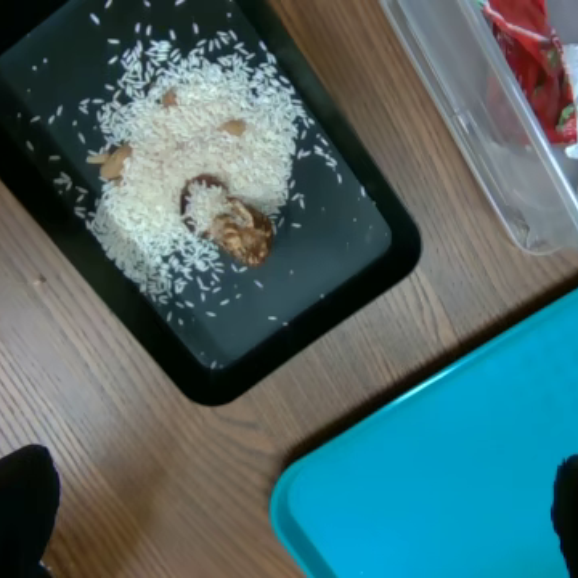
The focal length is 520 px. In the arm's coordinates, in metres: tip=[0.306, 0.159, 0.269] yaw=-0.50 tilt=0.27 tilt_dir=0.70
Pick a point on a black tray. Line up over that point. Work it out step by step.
Black tray: pixel (2, 81)
Going straight down, the gripper lands at: (268, 259)
Offset right in the picture ≈ -0.166 m
Offset up in the picture ≈ 0.113 m
Picture right, in the arm's axes = (cos(yaw), sin(yaw)) = (cos(-0.50), sin(-0.50)) = (0.878, -0.479)
Picture up, in the arm's axes = (-sin(yaw), cos(yaw)) = (0.479, 0.878)
Move = offset right × picture right + offset up × picture up = -0.166 × (0.878, -0.479) + 0.113 × (0.479, 0.878) = (-0.092, 0.179) m
Goal = tip + move = (0.306, 0.159) + (-0.092, 0.179) = (0.214, 0.338) m
Length of the move = √((-0.092)² + 0.179²) = 0.201 m
Already lined up (within 0.02 m)? 0.201 ≥ 0.02, so no
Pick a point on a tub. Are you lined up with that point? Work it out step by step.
Tub: pixel (516, 177)
Going straight down, the gripper lands at: (268, 259)
Offset right in the picture ≈ 0.169 m
Offset up in the picture ≈ 0.057 m
Picture right, in the arm's axes = (cos(yaw), sin(yaw)) = (cos(-0.50), sin(-0.50)) = (0.878, -0.479)
Picture up, in the arm's axes = (-sin(yaw), cos(yaw)) = (0.479, 0.878)
Move = offset right × picture right + offset up × picture up = 0.169 × (0.878, -0.479) + 0.057 × (0.479, 0.878) = (0.176, -0.031) m
Goal = tip + move = (0.306, 0.159) + (0.176, -0.031) = (0.482, 0.128) m
Length of the move = √(0.176² + (-0.031)²) = 0.179 m
Lined up (within 0.02 m)? 0.179 ≥ 0.02, so no
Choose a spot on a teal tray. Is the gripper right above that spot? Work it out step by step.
Teal tray: pixel (516, 434)
Going straight down, the gripper lands at: (268, 259)
Offset right in the picture ≈ 0.192 m
Offset up in the picture ≈ -0.139 m
Picture right, in the arm's axes = (cos(yaw), sin(yaw)) = (cos(-0.50), sin(-0.50)) = (0.878, -0.479)
Picture up, in the arm's axes = (-sin(yaw), cos(yaw)) = (0.479, 0.878)
Move = offset right × picture right + offset up × picture up = 0.192 × (0.878, -0.479) + (-0.139) × (0.479, 0.878) = (0.102, -0.214) m
Goal = tip + move = (0.306, 0.159) + (0.102, -0.214) = (0.408, -0.055) m
Length of the move = √(0.102² + (-0.214)²) = 0.237 m
Lined up (within 0.02 m)? 0.237 ≥ 0.02, so no
